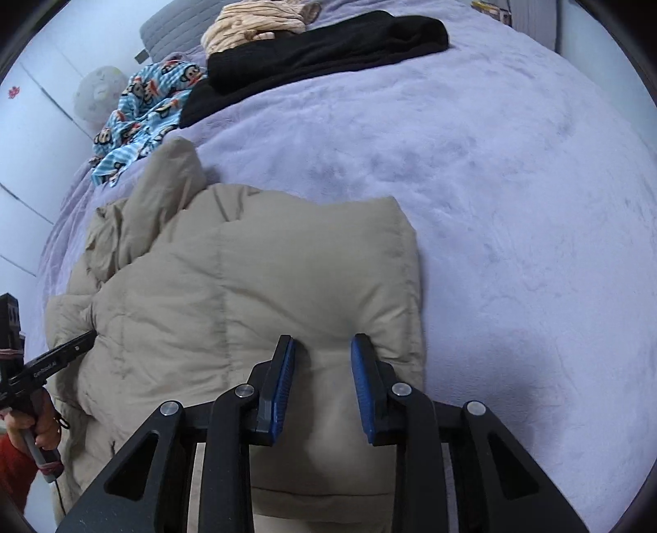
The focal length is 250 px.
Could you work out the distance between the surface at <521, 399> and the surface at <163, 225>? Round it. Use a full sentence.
distance from the surface at <521, 399> to the surface at <163, 225> is roughly 28 cm

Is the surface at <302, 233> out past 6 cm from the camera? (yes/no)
yes

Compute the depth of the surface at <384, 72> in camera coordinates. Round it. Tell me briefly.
The scene depth at the surface at <384, 72> is 24 cm.

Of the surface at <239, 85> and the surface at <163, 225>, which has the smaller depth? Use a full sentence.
The surface at <239, 85> and the surface at <163, 225> differ in depth, and the closer of them is the surface at <163, 225>.

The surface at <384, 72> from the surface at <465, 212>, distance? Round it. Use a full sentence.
From the surface at <384, 72> to the surface at <465, 212> it is 25 cm.

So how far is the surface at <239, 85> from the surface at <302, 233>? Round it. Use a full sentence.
Measured in 3D, the distance from the surface at <239, 85> to the surface at <302, 233> is 37 cm.

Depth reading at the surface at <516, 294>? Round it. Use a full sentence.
The range from the camera to the surface at <516, 294> is 11 cm.

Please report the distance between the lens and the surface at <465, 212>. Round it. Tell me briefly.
The depth of the surface at <465, 212> is 14 cm.

